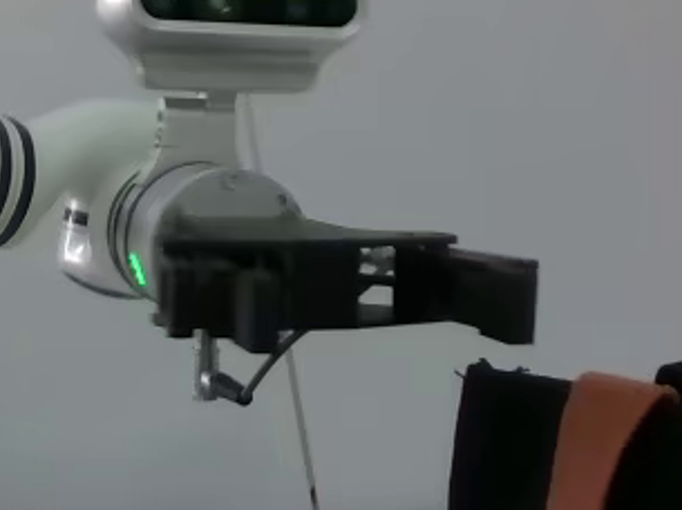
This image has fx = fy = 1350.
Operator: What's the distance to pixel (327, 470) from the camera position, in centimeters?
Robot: 87.2
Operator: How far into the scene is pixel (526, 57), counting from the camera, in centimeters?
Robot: 86.3
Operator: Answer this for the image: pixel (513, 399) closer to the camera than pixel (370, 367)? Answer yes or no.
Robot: Yes.
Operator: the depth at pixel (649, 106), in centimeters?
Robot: 87.7
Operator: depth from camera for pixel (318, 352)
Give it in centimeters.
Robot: 86.4
